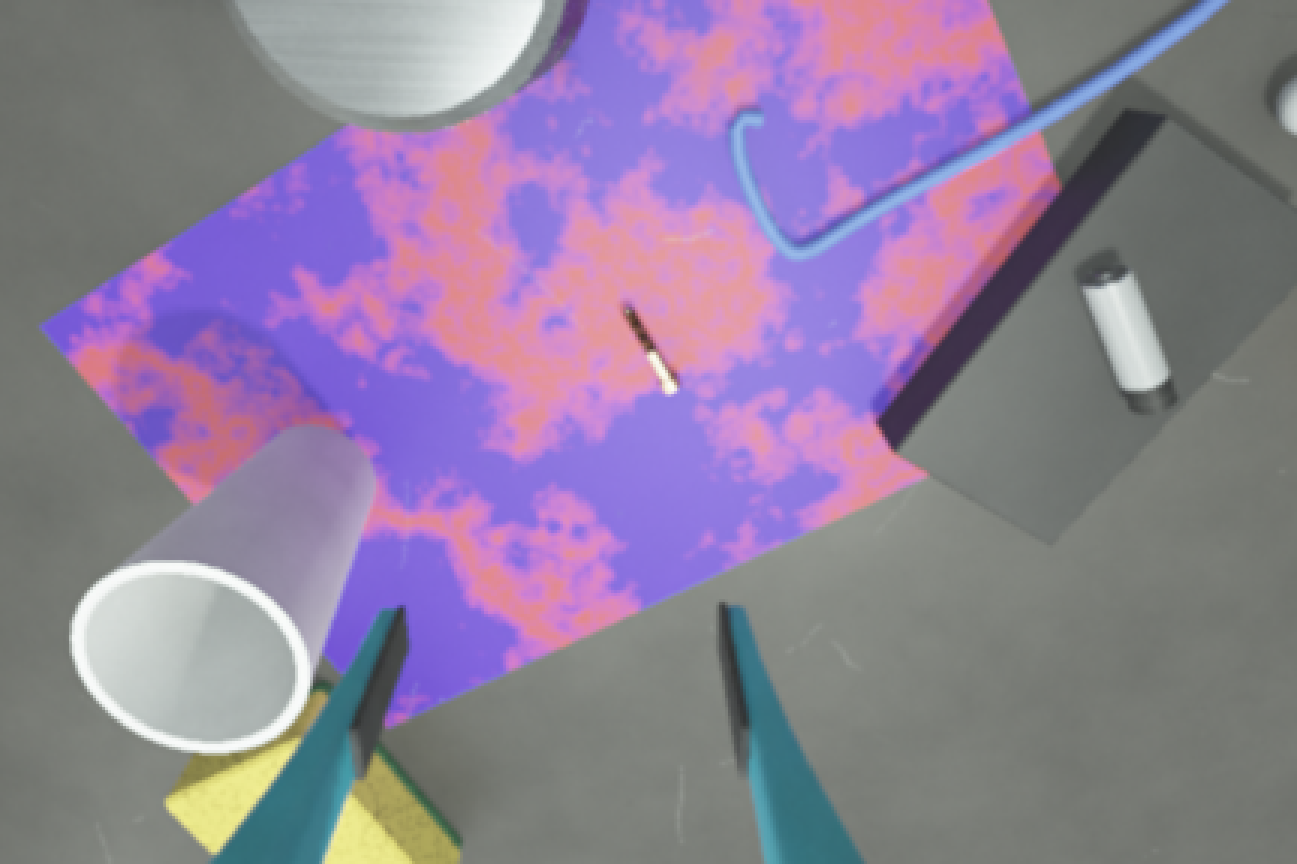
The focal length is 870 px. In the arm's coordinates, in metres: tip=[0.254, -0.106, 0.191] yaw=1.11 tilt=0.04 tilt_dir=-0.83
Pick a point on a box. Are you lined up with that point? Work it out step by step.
Box: pixel (1039, 341)
Spot straight below the gripper: (600, 297)
Error right in the picture ~ 0.147 m
Error up in the picture ~ -0.008 m
Picture right, in the arm's axes = (cos(yaw), sin(yaw)) = (cos(1.11), sin(1.11)) = (0.445, 0.896)
Picture up, in the arm's axes = (-sin(yaw), cos(yaw)) = (-0.896, 0.445)
Move = error right * picture right + error up * picture up = 0.147 * (0.445, 0.896) + (-0.008) * (-0.896, 0.445) = (0.073, 0.128) m
New position = tip + move = (0.254, -0.106) + (0.073, 0.128) = (0.327, 0.022) m
Length of the move = sqrt(0.073**2 + 0.128**2) = 0.147 m
Lined up (within 0.02 m)? 0.147 >= 0.02, so no
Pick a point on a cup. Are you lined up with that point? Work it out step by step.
Cup: pixel (215, 636)
Spot straight below the gripper: (600, 297)
Error right in the picture ~ -0.128 m
Error up in the picture ~ -0.096 m
Picture right, in the arm's axes = (cos(yaw), sin(yaw)) = (cos(1.11), sin(1.11)) = (0.445, 0.896)
Picture up, in the arm's axes = (-sin(yaw), cos(yaw)) = (-0.896, 0.445)
Move = error right * picture right + error up * picture up = -0.128 * (0.445, 0.896) + (-0.096) * (-0.896, 0.445) = (0.029, -0.157) m
New position = tip + move = (0.254, -0.106) + (0.029, -0.157) = (0.283, -0.263) m
Length of the move = sqrt(0.029**2 + (-0.157)**2) = 0.160 m
Lined up (within 0.02 m)? 0.160 >= 0.02, so no
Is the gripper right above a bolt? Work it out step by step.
Bolt: pixel (651, 353)
Spot straight below the gripper: (600, 297)
Error right in the picture ~ 0.019 m
Error up in the picture ~ -0.020 m
Picture right, in the arm's axes = (cos(yaw), sin(yaw)) = (cos(1.11), sin(1.11)) = (0.445, 0.896)
Picture up, in the arm's axes = (-sin(yaw), cos(yaw)) = (-0.896, 0.445)
Move = error right * picture right + error up * picture up = 0.019 * (0.445, 0.896) + (-0.020) * (-0.896, 0.445) = (0.026, 0.008) m
New position = tip + move = (0.254, -0.106) + (0.026, 0.008) = (0.280, -0.098) m
Length of the move = sqrt(0.026**2 + 0.008**2) = 0.027 m
Lined up (within 0.02 m)? 0.027 >= 0.02, so no
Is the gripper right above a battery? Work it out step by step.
Battery: pixel (1129, 338)
Spot straight below the gripper: (600, 297)
Error right in the picture ~ 0.168 m
Error up in the picture ~ -0.003 m
Picture right, in the arm's axes = (cos(yaw), sin(yaw)) = (cos(1.11), sin(1.11)) = (0.445, 0.896)
Picture up, in the arm's axes = (-sin(yaw), cos(yaw)) = (-0.896, 0.445)
Move = error right * picture right + error up * picture up = 0.168 * (0.445, 0.896) + (-0.003) * (-0.896, 0.445) = (0.077, 0.149) m
New position = tip + move = (0.254, -0.106) + (0.077, 0.149) = (0.331, 0.043) m
Length of the move = sqrt(0.077**2 + 0.149**2) = 0.168 m
Lined up (within 0.02 m)? 0.168 >= 0.02, so no
